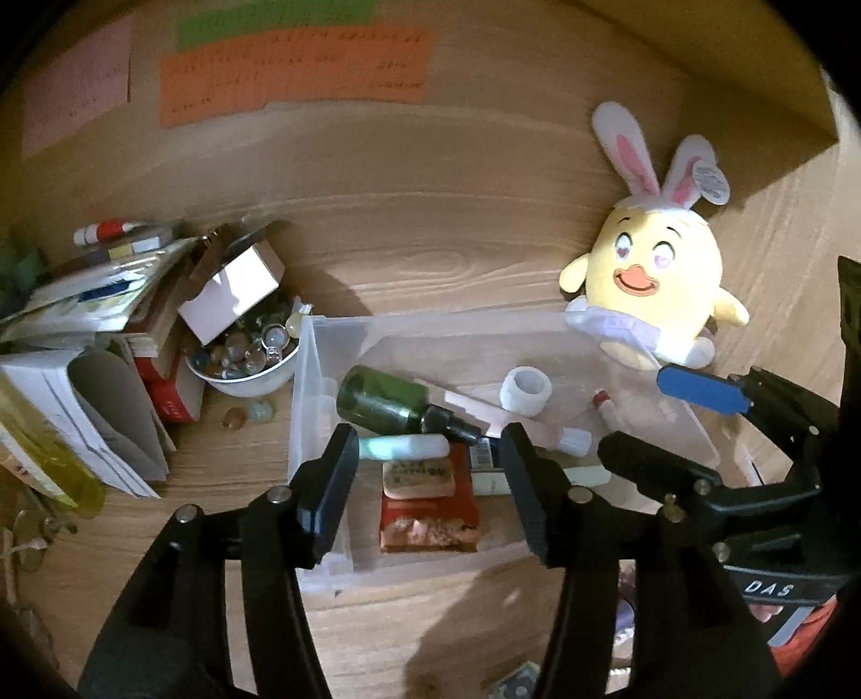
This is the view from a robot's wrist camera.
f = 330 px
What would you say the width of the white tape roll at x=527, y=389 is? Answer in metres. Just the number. 0.039
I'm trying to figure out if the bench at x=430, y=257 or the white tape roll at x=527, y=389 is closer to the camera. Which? white tape roll
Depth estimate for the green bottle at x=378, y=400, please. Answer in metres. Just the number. 0.205
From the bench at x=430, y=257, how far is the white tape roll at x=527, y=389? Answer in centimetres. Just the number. 15.2
